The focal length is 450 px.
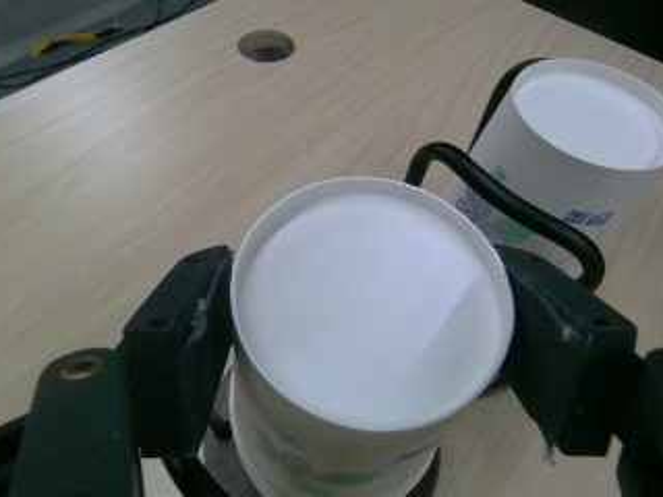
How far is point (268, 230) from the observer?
9.0 centimetres

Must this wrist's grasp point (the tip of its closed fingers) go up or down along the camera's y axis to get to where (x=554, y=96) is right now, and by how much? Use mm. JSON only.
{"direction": "up", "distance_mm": 58}

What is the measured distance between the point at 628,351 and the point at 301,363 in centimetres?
5.1

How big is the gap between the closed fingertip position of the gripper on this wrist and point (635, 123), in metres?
0.10

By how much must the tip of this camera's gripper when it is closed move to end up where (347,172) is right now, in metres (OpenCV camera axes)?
(0.005, -0.060, 0.197)

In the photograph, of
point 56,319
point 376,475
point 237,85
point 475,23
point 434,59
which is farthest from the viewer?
point 475,23

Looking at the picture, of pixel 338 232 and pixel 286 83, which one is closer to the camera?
pixel 338 232

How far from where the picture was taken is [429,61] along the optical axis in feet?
1.29

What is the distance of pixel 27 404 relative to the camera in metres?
0.21

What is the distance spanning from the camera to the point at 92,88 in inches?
13.28

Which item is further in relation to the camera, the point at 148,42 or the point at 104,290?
the point at 148,42

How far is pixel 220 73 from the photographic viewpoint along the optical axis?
36.0 centimetres

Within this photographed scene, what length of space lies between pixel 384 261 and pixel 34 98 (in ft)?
1.15

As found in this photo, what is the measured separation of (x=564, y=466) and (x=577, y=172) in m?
0.16

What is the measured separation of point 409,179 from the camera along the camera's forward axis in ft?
0.54

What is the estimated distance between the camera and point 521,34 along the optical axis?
432 millimetres

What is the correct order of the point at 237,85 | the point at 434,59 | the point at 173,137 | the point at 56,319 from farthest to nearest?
the point at 434,59 → the point at 237,85 → the point at 173,137 → the point at 56,319

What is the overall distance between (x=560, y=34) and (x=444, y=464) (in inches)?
16.42

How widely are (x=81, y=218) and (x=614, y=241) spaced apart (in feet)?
1.12

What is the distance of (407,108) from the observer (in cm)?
35.6

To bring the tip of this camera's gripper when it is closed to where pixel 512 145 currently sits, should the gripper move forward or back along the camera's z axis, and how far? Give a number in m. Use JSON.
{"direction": "forward", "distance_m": 0.030}

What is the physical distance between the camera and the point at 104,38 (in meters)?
1.46

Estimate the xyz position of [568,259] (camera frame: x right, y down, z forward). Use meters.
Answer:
(0.083, 0.004, 0.161)

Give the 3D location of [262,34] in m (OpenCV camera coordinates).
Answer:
(-0.062, -0.190, 0.395)

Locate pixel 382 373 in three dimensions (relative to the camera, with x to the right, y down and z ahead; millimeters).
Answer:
(9, 21, 77)

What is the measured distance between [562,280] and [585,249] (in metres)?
0.05

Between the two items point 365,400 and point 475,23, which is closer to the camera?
point 365,400
